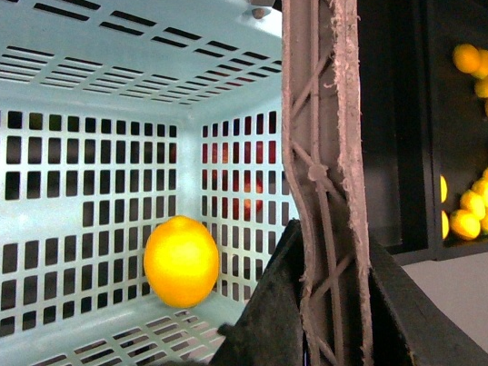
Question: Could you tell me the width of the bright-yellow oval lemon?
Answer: 7 cm

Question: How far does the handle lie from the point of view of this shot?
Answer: 8 cm

